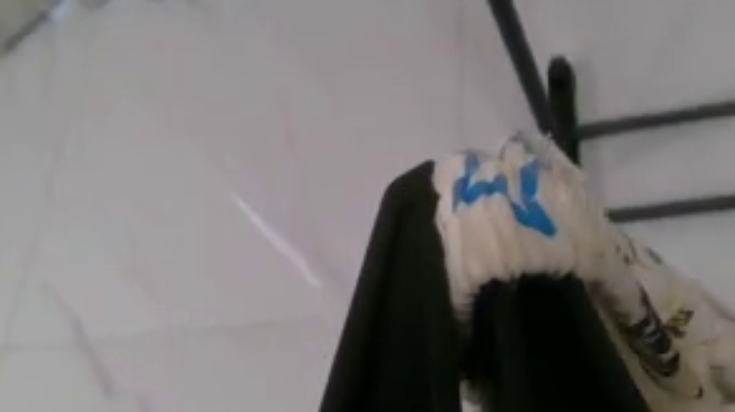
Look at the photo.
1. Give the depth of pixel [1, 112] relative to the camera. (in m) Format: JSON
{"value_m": 1.68}
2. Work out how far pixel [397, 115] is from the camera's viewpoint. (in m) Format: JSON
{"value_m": 1.32}
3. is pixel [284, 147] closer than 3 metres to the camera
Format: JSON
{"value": true}
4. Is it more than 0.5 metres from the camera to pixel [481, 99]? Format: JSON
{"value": true}
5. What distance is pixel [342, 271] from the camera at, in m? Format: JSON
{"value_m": 1.21}
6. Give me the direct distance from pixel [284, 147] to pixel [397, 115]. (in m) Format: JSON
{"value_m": 0.20}
